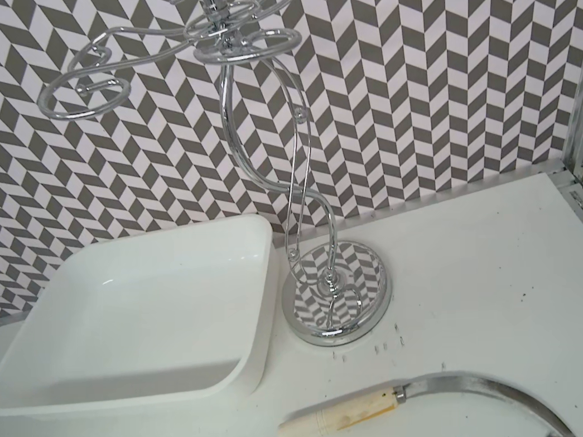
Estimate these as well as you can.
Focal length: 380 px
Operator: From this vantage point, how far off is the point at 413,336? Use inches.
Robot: About 15.9 in.
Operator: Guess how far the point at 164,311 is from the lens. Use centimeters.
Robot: The point at 164,311 sits about 53.7 cm away.
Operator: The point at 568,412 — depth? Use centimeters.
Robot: 31.1 cm.
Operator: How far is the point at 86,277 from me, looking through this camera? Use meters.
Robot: Around 0.613 m.
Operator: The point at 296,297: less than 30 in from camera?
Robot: yes
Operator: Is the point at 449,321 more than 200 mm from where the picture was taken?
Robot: yes
